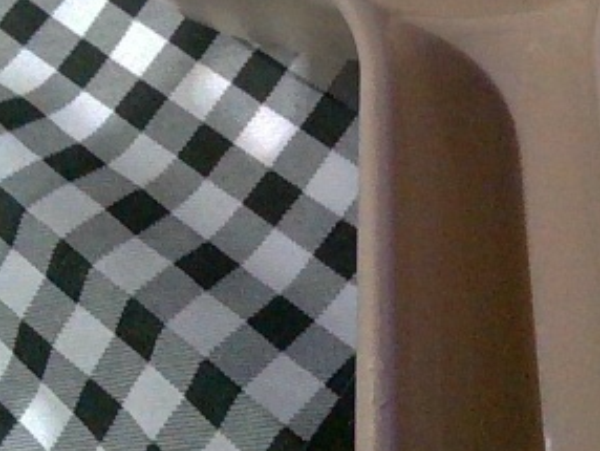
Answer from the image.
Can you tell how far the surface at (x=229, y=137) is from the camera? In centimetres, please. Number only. 19.1
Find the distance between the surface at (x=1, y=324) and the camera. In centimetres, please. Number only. 18.5
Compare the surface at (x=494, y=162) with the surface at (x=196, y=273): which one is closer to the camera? surface at (x=494, y=162)
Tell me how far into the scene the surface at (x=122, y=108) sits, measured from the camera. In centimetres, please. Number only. 20.2
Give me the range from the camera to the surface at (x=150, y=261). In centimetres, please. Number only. 17.4
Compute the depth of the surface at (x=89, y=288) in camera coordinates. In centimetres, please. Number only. 17.4
